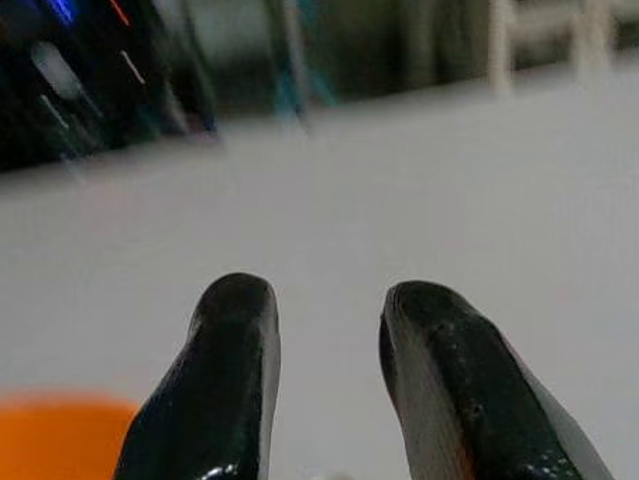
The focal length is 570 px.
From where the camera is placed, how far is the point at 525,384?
68 mm

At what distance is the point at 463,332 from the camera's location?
0.251ft

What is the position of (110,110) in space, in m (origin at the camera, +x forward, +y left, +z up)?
(0.876, 0.323, 0.199)

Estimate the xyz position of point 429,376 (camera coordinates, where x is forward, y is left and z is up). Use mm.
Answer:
(74, -14, -17)

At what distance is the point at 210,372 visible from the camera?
67mm

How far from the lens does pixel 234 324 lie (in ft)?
0.252

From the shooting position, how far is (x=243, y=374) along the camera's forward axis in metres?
0.066

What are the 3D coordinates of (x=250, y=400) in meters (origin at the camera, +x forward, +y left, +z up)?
(0.063, 0.008, -0.018)

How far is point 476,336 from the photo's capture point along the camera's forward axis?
0.075 m

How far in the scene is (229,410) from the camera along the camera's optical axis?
2.42 inches

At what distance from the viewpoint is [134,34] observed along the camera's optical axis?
37.84 inches

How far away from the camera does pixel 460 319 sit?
8.0 cm
